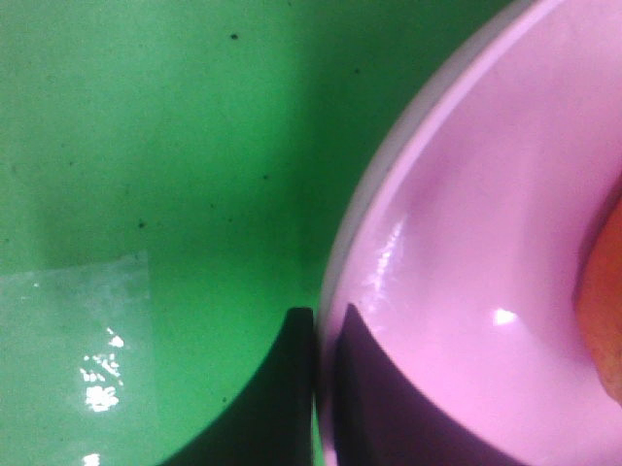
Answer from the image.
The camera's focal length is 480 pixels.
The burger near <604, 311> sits 14.0 cm from the camera.
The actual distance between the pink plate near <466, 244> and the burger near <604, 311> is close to 4.5 cm.
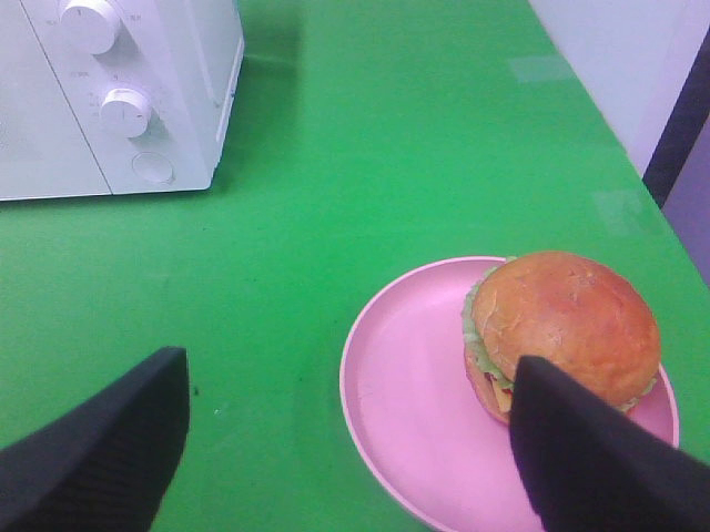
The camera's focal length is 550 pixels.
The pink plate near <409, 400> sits 38.6 cm from the camera.
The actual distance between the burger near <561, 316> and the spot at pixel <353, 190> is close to 27.0 cm.
